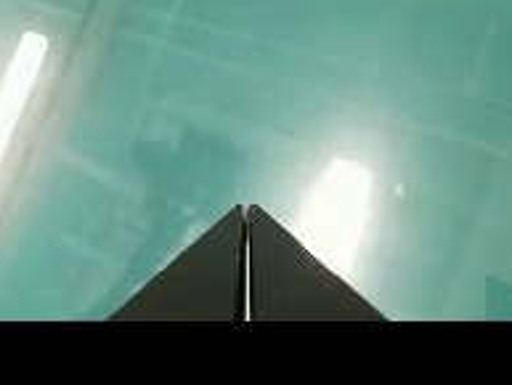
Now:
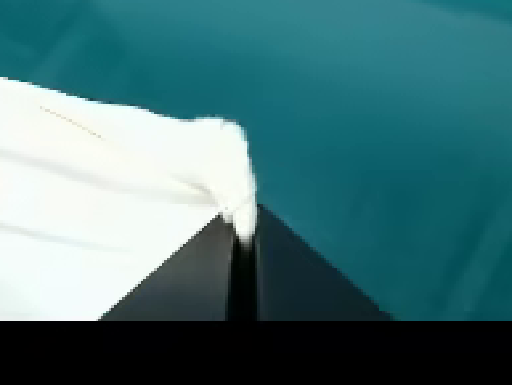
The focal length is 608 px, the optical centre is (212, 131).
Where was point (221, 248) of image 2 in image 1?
on the gripper
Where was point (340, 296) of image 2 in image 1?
on the gripper
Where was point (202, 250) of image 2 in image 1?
on the gripper
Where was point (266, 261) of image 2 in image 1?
on the gripper
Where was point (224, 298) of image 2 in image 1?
on the gripper
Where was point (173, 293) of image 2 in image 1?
on the gripper
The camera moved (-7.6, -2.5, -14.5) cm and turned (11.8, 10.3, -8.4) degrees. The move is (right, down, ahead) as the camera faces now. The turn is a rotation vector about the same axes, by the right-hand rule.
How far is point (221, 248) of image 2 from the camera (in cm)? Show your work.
In image 1: it moves with the camera, so can't triangulate
Depth by eye ≈ 13.5 cm
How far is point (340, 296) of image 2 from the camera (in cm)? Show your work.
In image 1: it moves with the camera, so can't triangulate
Depth by eye ≈ 11.2 cm
